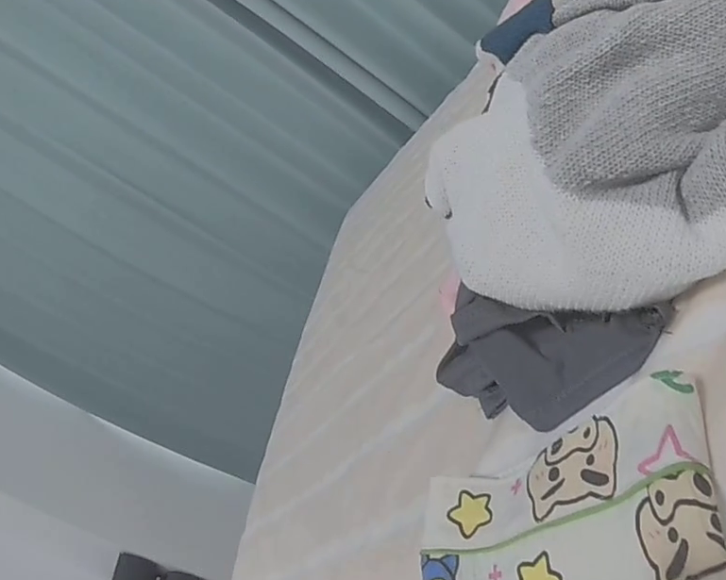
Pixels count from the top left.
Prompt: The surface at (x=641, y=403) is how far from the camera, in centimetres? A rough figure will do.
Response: Approximately 15 centimetres

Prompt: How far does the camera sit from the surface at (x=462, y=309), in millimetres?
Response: Approximately 236 millimetres

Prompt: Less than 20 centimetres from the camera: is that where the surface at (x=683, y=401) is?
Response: Yes

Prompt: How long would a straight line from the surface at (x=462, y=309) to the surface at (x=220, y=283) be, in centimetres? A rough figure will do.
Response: Approximately 143 centimetres

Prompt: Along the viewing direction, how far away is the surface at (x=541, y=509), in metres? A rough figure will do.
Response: Approximately 0.17 metres

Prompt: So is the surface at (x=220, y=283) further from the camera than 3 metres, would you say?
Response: No

